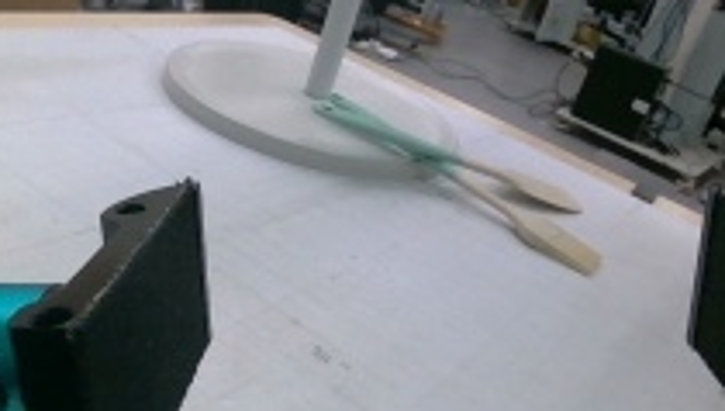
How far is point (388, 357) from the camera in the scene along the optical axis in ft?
0.995

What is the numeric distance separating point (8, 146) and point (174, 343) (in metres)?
0.304

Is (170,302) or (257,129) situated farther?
(257,129)

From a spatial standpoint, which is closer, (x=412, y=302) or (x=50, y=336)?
(x=50, y=336)

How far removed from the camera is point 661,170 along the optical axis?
325.1cm

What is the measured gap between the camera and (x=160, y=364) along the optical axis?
0.094 meters

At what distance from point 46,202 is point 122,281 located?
270 mm

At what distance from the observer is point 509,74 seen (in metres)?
3.818

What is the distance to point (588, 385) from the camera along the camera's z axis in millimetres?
329

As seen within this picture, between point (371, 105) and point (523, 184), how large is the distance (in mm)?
132

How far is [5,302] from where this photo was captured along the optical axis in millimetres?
84

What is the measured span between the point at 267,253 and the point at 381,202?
4.41 inches

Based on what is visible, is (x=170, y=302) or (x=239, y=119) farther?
(x=239, y=119)

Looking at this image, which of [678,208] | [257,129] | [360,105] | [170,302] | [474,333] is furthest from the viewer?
[678,208]

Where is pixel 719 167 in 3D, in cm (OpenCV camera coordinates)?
(166.2, -17.6, 343.3)

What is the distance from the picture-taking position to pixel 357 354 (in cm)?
29.8

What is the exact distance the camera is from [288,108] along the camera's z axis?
0.501m

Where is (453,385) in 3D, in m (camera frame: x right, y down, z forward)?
(0.037, 0.072, 0.299)

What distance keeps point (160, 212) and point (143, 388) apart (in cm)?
2.4

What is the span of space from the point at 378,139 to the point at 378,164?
0.033m

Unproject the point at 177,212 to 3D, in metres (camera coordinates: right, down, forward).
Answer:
(-0.026, 0.001, 0.106)

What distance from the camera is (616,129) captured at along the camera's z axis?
3206 millimetres

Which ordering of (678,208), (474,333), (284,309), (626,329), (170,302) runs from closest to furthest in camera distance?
(170,302) → (284,309) → (474,333) → (626,329) → (678,208)
